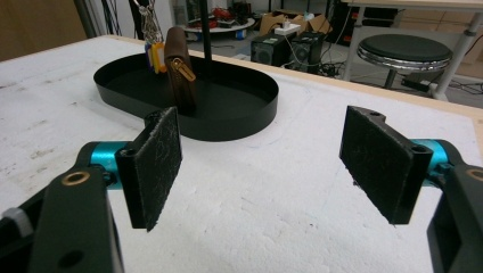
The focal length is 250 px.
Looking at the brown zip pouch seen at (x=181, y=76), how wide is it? Roughly 2.6 cm
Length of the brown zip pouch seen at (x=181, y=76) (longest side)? Roughly 11.2 cm
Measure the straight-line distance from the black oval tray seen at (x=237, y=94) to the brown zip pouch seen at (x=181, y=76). Roughly 10.3 cm
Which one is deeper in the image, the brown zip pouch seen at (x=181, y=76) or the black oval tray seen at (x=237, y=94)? The black oval tray
